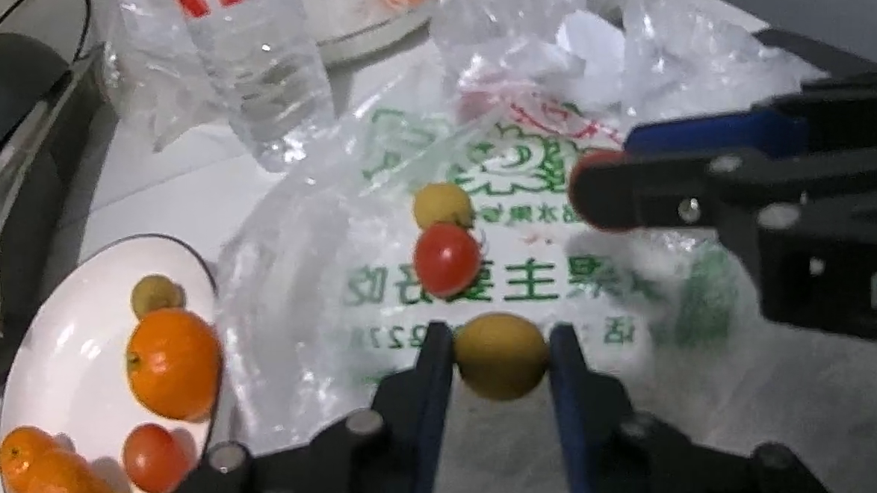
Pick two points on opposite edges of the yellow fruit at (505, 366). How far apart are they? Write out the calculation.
Real size ≈ 2.4 cm
Opposite edges: (491, 313), (515, 400)
Size in the image = √((515 − 491)² + (400 − 313)²) = 90 px
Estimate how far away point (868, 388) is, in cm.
13.1
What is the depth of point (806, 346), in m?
0.150
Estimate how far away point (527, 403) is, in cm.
15.4
